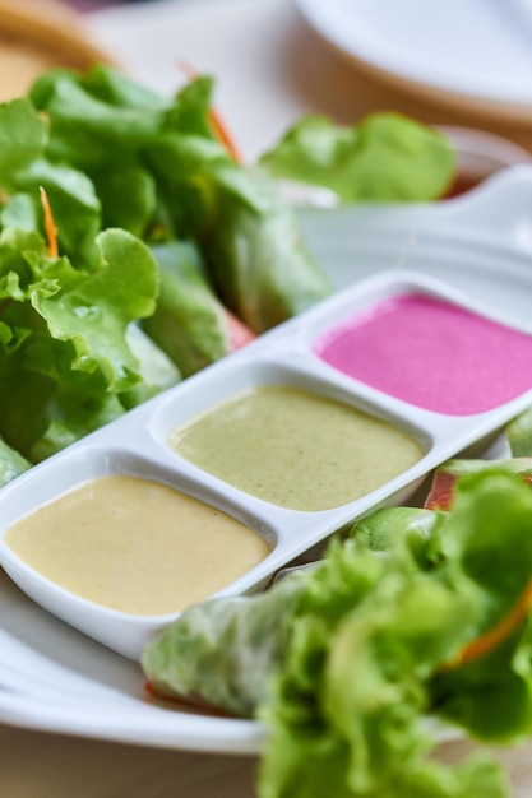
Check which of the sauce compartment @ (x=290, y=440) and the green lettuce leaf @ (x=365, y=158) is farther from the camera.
green lettuce leaf
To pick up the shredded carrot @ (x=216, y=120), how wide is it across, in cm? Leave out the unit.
0.3
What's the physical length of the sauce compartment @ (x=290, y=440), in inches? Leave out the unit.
2.7
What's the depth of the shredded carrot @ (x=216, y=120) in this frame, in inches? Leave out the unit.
23.5
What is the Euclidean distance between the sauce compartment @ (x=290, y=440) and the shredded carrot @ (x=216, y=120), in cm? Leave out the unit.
13.1
